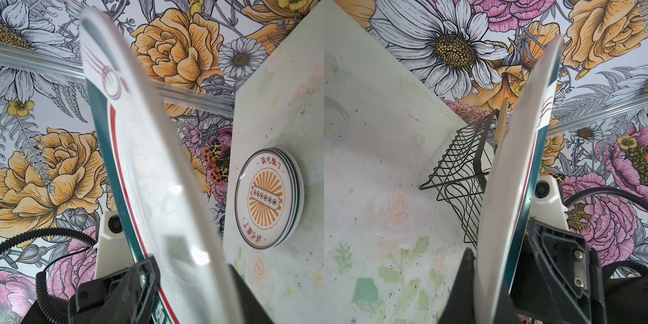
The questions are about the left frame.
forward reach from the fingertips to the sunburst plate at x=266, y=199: 22.7cm.
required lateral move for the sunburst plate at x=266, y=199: Right.
